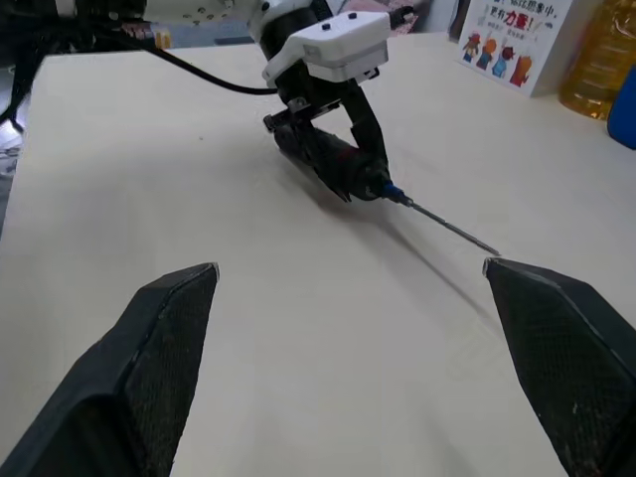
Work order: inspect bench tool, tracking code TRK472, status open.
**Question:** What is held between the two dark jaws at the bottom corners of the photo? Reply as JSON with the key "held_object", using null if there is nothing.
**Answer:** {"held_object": null}

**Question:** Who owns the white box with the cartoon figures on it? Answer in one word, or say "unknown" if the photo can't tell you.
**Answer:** Unknown

**Question:** Which lies at a shorter distance from the camera: pixel (439, 415) or the black screwdriver at (332, 163)?
**Answer:** Pixel (439, 415)

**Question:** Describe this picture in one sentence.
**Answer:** A robot arm across a pale tabletop grips a tool with a dark handle and a thin metal shaft, while two open dark gripper jaws show in the foreground and a printed white box and a bottle of amber liquid stand at the upper right.

**Question:** For this image, determine the depth of pixel (325, 147). I need it in inches.
**Answer:** Around 13.0 inches

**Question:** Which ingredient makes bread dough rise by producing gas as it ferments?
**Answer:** Yeast

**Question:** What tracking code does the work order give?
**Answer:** The tracking code is TRK472.

**Question:** I'm wondering how far the black screwdriver at (332, 163) is from pixel (616, 113). I need it in inches.
**Answer:** Around 15.6 inches

